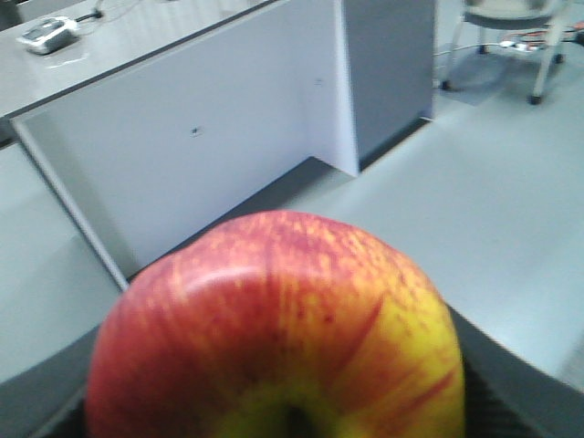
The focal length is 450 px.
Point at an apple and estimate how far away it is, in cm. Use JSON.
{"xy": [288, 326], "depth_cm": 7.3}
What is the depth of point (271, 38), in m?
1.87
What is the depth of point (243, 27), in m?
1.75
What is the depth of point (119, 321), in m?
0.08
